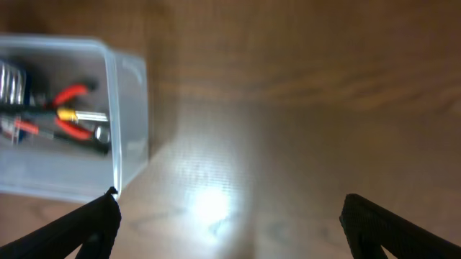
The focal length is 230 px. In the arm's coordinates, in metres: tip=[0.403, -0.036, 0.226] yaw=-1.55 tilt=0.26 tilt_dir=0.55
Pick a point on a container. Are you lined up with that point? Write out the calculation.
Container: pixel (48, 170)
Spot straight below the gripper: (252, 120)
Error right in the image: about -0.347 m
Error up in the image: about -0.099 m
Image right, in the arm's axes = (cos(yaw), sin(yaw)) = (cos(-1.55), sin(-1.55)) = (0.021, -1.000)
Image up, in the arm's axes = (-sin(yaw), cos(yaw)) = (1.000, 0.021)
Move = error right * image right + error up * image up = -0.347 * (0.021, -1.000) + (-0.099) * (1.000, 0.021) = (-0.106, 0.345) m
Goal = tip + move = (0.403, -0.036) + (-0.106, 0.345) = (0.297, 0.309) m
Length of the move = sqrt((-0.106)^2 + 0.345^2) = 0.361 m
Lined up (within 0.02 m)? 0.361 >= 0.02, so no
